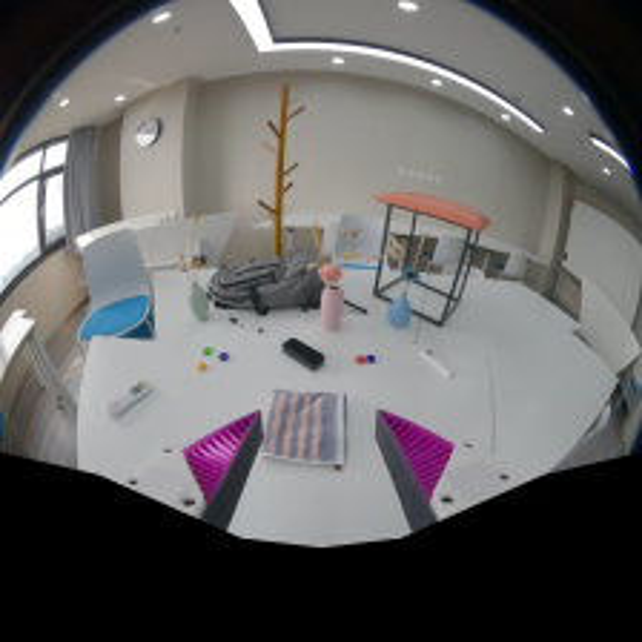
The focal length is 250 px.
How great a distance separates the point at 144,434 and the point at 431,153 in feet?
11.33

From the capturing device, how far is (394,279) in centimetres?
129.6

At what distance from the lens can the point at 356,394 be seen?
637mm

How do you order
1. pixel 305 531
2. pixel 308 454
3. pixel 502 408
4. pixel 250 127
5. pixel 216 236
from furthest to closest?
pixel 250 127 → pixel 216 236 → pixel 502 408 → pixel 308 454 → pixel 305 531

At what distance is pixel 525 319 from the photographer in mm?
1067

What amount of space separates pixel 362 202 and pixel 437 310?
2149 millimetres

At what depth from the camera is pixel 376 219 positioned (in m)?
1.77

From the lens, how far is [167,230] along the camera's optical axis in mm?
1490

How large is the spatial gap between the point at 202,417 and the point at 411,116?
3.32 meters

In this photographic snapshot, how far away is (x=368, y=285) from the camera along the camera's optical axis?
121.8cm

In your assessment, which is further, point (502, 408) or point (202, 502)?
point (502, 408)

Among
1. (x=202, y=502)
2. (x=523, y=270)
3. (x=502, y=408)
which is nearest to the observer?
(x=202, y=502)

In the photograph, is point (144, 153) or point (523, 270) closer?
point (144, 153)

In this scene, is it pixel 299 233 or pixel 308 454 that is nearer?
pixel 308 454

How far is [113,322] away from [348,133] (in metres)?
2.80

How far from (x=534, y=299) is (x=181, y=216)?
3.37m

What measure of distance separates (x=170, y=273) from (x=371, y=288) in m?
1.10

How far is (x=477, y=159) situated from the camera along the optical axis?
2291 millimetres

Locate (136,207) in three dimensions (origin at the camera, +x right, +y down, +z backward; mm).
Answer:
(-2155, -1306, -2071)

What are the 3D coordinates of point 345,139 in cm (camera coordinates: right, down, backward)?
(26.7, -202.2, -225.5)

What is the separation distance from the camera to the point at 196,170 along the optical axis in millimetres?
2280

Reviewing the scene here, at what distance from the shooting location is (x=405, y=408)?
1.965 feet

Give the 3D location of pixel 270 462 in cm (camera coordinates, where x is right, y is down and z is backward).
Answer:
(-10.5, 29.7, -45.4)
